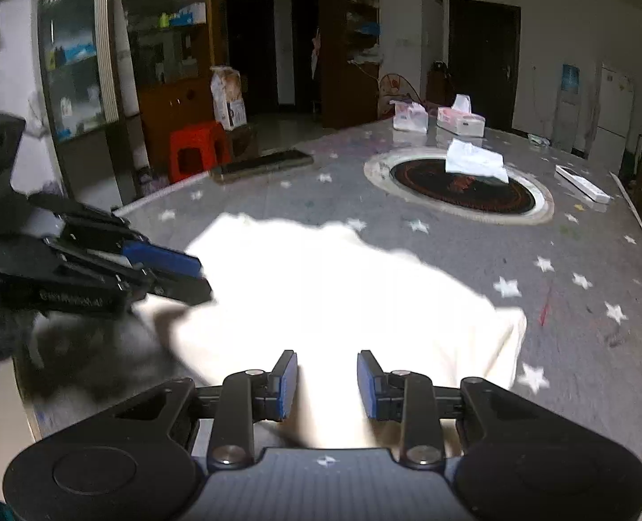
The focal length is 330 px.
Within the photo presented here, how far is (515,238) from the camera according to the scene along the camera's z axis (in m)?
0.326

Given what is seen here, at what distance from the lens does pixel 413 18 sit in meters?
3.195

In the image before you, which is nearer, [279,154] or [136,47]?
[279,154]

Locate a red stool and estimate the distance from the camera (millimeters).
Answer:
(197, 149), 1860 millimeters

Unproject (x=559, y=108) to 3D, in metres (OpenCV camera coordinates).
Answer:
(3.134, -2.076, 3.184)

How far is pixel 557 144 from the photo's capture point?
344.0 centimetres

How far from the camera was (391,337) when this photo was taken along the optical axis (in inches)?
7.32

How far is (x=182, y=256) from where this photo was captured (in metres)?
0.211

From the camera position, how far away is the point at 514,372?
17.2 cm

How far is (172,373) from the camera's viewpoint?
7.55 inches

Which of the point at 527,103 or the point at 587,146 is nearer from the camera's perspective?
the point at 587,146

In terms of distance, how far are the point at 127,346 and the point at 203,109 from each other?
227.6 centimetres

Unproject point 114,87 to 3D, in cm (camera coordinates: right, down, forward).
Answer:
(-103.9, -88.9, 125.9)

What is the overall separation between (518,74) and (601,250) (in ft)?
15.215

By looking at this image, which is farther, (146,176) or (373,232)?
(146,176)

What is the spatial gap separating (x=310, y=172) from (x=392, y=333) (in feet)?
1.174

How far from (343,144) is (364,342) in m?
0.536

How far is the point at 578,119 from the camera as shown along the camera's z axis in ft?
10.068
